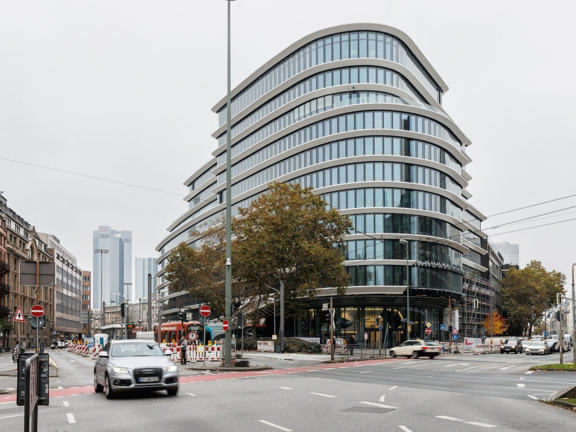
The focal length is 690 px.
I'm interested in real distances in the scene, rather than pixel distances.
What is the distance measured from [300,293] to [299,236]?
4870mm

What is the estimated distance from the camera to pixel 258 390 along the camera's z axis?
62.4 feet

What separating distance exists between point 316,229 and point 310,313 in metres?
24.1

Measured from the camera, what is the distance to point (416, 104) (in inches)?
2842

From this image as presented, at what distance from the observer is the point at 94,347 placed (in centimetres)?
5106

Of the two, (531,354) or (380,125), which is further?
(380,125)

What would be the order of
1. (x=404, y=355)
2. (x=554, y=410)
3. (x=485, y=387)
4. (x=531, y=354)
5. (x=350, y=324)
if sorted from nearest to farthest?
(x=554, y=410)
(x=485, y=387)
(x=404, y=355)
(x=531, y=354)
(x=350, y=324)

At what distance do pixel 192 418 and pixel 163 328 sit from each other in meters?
56.6

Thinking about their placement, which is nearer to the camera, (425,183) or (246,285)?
(246,285)

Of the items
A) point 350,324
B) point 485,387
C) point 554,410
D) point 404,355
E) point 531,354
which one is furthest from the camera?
point 350,324

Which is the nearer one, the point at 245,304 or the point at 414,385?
the point at 414,385

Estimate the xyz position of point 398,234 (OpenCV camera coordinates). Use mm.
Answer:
(11167, 1901, 69524)

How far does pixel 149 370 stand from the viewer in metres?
17.0

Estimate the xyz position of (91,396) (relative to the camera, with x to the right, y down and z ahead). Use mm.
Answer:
(-5051, 4635, 18002)

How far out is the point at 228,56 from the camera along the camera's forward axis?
31.6 meters

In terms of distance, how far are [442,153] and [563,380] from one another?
5347 centimetres

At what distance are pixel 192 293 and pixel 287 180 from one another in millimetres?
19053

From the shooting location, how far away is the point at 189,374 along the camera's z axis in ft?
92.7

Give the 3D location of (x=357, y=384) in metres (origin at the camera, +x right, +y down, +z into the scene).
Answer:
(2.15, 5.23, 21.44)

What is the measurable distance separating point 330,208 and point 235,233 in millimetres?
19427

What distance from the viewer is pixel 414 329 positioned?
236 feet

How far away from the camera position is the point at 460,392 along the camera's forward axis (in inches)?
735

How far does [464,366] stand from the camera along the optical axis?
35.9m
